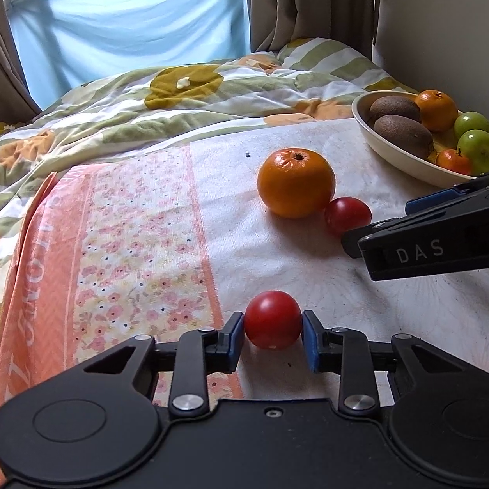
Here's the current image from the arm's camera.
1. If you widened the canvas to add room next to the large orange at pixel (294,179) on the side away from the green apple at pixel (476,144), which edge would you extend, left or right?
Left.
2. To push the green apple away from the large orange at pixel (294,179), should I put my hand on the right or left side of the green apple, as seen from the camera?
Left.
